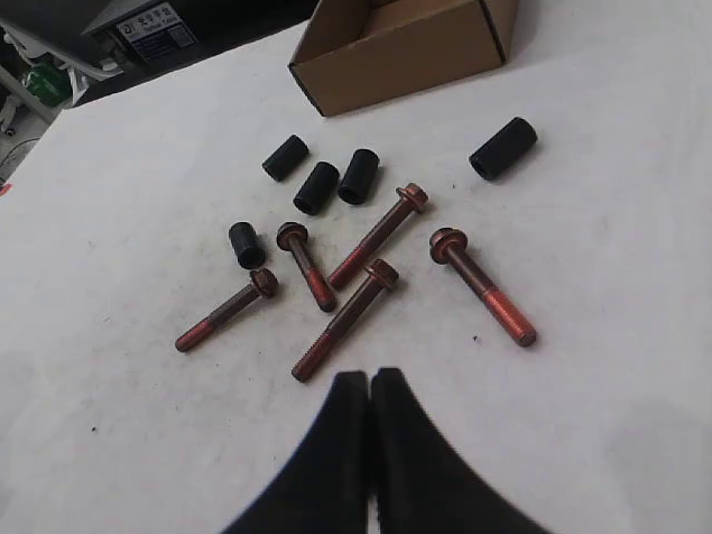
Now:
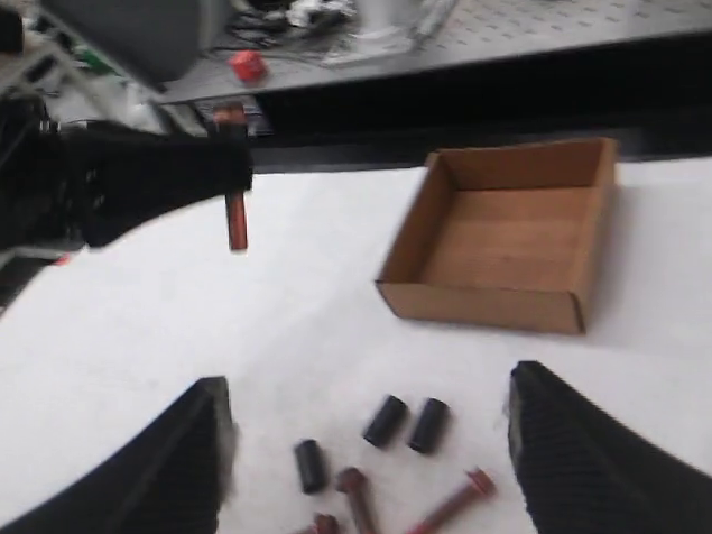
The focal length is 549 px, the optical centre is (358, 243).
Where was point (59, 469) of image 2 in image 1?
[87, 322]
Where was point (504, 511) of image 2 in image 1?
on the gripper
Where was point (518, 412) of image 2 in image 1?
on the gripper
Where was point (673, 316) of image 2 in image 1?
out of view
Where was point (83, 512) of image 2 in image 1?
on the gripper
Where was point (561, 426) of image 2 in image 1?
on the gripper
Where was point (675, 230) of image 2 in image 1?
out of view
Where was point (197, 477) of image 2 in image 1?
on the gripper
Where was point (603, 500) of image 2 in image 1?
on the gripper
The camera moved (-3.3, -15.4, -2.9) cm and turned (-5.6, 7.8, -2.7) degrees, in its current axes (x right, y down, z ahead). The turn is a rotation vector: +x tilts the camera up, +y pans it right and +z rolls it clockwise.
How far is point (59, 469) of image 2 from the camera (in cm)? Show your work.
Same point in image 1: (87, 322)
Lens distortion: small
With the camera's turn undone = (87, 322) rotated by (5.6, -7.8, 2.7) degrees = (-13, 256)
Disparity in y = 256 - 469 = -213 px
Pixels from centre = 256 - 243 = 13 px
Depth = (focal length · move down - pixels from centre · move ahead) / disparity = (549 · (-15.4) - 13 · (-2.9)) / (-213) = (-8454.6 - (-37.7)) / (-213) = -8416.9 / (-213) = 39.5 cm
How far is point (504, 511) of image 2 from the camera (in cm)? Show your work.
Same point in image 1: it moves with the camera, so can't triangulate
Depth by eye ≈ 9.8 cm
